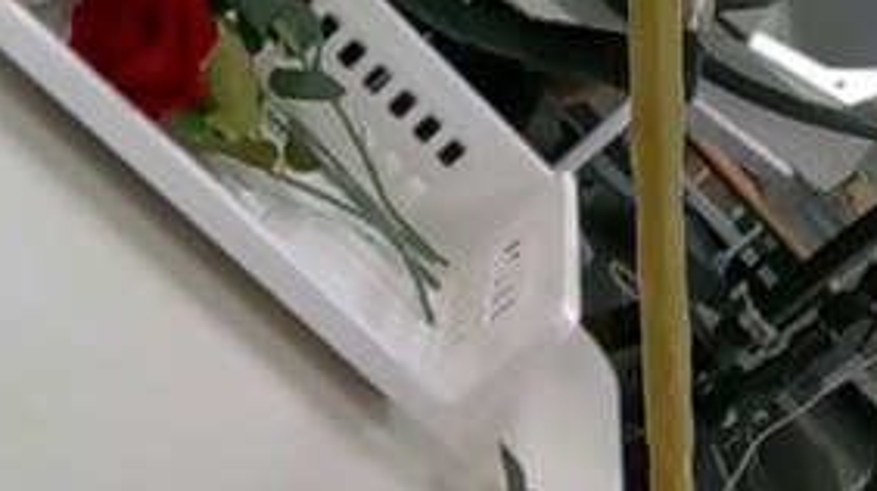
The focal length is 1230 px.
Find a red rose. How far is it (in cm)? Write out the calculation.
Location: (144, 7)
Opposite edges: (79, 0), (216, 28)
Apparent size = √((216 - 79)² + (28 - 0)²) = 140 px
Physical size ≈ 7.4 cm
Depth = focal length · physical size / apparent size = 1230 · 7.4 / 140 = 65.0 cm
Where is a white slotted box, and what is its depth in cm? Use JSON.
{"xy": [511, 278], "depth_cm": 78.9}
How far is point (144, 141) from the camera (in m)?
0.62
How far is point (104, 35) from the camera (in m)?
0.64
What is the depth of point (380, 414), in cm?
69.7
